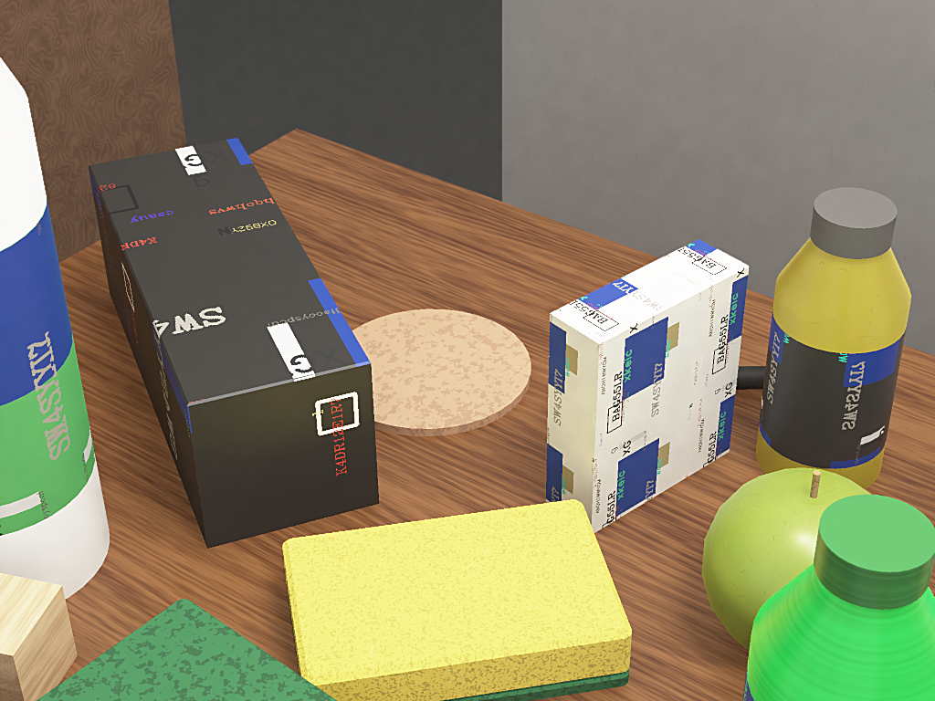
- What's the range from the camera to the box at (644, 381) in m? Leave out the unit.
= 0.591
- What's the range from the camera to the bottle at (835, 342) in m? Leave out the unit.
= 0.589
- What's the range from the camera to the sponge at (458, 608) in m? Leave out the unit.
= 0.546
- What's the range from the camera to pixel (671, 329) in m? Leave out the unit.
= 0.587
